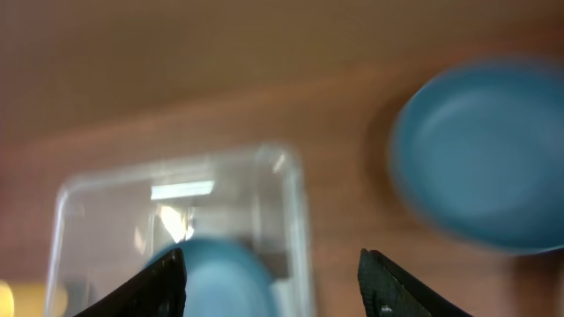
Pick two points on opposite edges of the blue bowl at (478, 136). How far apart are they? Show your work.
Actual span: about 19.5 cm
Edge pixels: (477, 62), (477, 240)
Apparent span = 240 - 62 = 178 px
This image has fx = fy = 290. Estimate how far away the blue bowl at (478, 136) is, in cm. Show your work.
Distance = focal length * actual span / apparent span = 290 * 19.5 / 178 = 31.8 cm
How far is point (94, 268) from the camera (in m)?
0.434
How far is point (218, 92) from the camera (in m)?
0.454
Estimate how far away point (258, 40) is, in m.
0.347
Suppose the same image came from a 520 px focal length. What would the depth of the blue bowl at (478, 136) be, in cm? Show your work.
Distance = focal length * actual span / apparent span = 520 * 19.5 / 178 = 57.0 cm
